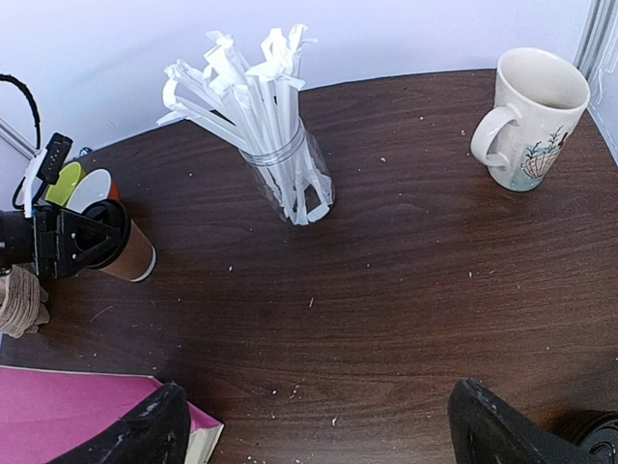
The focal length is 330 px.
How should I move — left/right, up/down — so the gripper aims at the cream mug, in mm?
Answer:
right: 188 mm / up: 64 mm
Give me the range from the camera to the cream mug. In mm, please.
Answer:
252 mm
